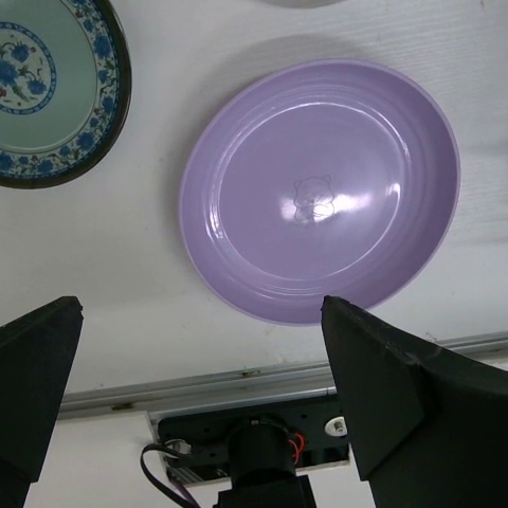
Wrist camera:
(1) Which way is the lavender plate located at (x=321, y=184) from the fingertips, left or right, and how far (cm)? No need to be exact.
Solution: Right: 8 centimeters
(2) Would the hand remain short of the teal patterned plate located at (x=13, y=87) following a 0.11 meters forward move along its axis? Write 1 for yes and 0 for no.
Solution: 1
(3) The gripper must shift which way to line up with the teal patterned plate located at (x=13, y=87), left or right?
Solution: Left
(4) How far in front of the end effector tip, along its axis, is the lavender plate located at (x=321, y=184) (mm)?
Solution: 152 millimeters
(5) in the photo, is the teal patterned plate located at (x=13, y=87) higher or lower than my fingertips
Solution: Higher
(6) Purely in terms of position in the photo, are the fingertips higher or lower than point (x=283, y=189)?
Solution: Lower
